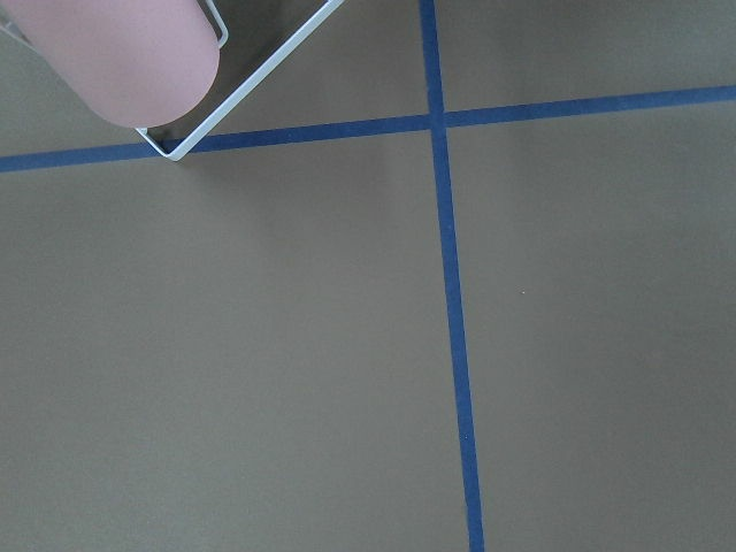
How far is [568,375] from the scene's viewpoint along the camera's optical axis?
0.356m

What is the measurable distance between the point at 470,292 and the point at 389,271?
0.183ft

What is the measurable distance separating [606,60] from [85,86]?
1.016 ft

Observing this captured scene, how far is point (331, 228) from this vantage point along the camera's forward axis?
1.156ft

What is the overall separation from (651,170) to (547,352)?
138 millimetres

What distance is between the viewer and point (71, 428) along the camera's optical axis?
357 millimetres

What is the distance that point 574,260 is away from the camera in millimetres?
353

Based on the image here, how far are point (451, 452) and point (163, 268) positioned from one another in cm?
22.7

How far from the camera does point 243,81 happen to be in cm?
34.8

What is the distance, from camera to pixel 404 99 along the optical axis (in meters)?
0.349

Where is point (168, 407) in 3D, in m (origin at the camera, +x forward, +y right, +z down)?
(0.356, -0.133, 0.086)

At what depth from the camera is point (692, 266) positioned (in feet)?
1.158

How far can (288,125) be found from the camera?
0.350 m

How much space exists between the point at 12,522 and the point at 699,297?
48.7 cm

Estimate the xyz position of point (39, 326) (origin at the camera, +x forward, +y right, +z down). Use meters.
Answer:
(0.354, -0.219, 0.032)

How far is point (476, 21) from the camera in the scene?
348mm

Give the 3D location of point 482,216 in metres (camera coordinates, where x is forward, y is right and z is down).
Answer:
(0.352, 0.075, -0.041)

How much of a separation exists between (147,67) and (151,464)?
0.252m
